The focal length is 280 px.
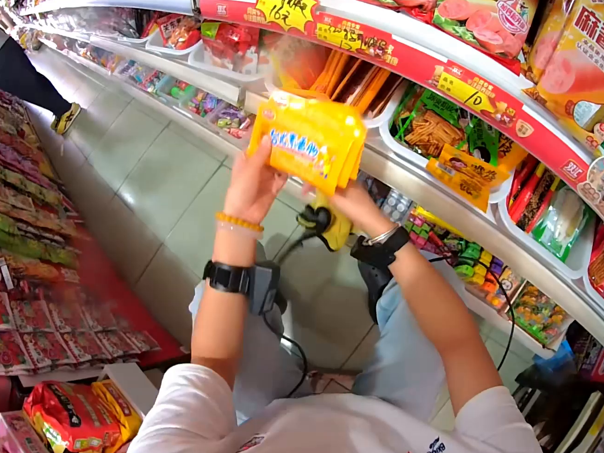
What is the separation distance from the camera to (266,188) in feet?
1.262

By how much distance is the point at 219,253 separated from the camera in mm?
356

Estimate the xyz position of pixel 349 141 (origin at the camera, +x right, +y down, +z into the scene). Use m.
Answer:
(0.051, -0.091, 0.293)

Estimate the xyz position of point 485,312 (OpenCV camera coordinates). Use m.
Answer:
(0.542, 0.258, 0.683)

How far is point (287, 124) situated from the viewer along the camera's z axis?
0.330 meters

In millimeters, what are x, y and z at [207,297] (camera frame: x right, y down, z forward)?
(-125, 96, 356)

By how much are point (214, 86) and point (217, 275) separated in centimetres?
49.3

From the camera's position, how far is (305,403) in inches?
15.48

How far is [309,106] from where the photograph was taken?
0.313 metres

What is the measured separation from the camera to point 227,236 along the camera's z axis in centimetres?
35.0

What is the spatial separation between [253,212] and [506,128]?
319 millimetres

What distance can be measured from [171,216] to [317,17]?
0.992 metres

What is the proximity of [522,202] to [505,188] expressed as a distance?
0.062 metres

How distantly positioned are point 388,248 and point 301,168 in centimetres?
15.7

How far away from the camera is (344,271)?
2.903 feet

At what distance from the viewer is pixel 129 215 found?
3.411 feet

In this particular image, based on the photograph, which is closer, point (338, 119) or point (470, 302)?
point (338, 119)

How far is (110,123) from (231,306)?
139.6 cm

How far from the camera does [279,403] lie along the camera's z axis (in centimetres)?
40.6
